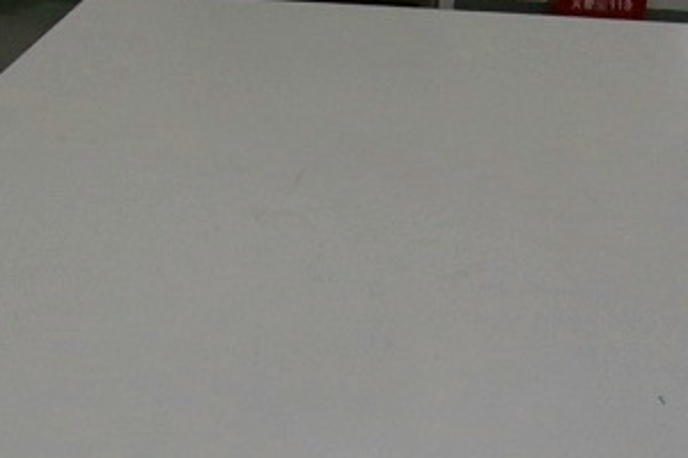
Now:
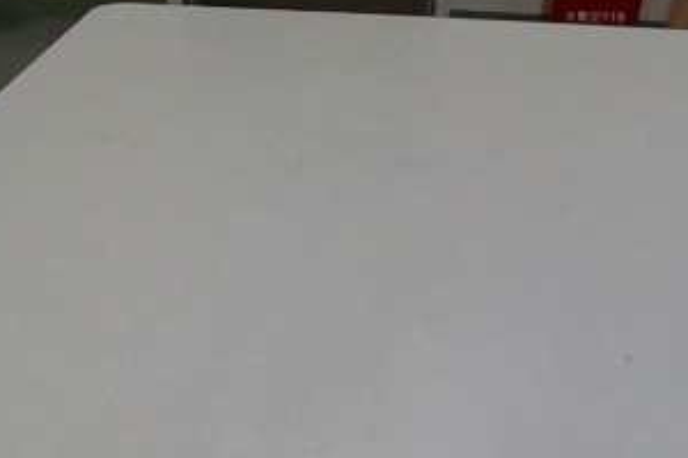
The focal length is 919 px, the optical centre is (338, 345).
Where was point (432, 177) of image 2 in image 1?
[443, 187]
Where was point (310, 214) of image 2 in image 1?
[312, 228]
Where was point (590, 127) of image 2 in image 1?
[609, 131]
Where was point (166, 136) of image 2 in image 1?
[159, 139]
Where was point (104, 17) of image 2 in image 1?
[97, 7]
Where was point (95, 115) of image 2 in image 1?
[84, 115]
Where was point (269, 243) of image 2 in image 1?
[268, 263]
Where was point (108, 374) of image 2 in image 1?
[89, 417]
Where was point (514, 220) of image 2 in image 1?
[532, 237]
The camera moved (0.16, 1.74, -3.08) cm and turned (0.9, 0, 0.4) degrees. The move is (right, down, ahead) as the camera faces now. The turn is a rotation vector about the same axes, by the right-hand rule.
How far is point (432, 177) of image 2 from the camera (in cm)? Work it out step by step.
Match in image 1: (443, 187)
Lens distortion: small
Without the rotation = (443, 187) rotated by (-0.9, 0, -0.4) degrees = (442, 201)
Disparity in y = 201 - 177 = 24 px
Pixels from centre = 201 - 345 = -144 px
Depth = (focal length * move down - pixels from centre * move ahead) / disparity = (919 * 1.74 - (-144) * (-3.08)) / 24 = (1599.06 - 443.52) / 24 = 1155.54 / 24 = 48.1 cm
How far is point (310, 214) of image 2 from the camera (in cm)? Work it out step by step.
Match in image 1: (312, 228)
Lens distortion: small
Without the rotation = (312, 228) rotated by (-0.9, 0, -0.4) degrees = (311, 243)
Disparity in y = 243 - 214 = 29 px
Pixels from centre = 243 - 345 = -102 px
Depth = (focal length * move down - pixels from centre * move ahead) / disparity = (919 * 1.74 - (-102) * (-3.08)) / 29 = (1599.06 - 314.16) / 29 = 1284.9 / 29 = 44.3 cm
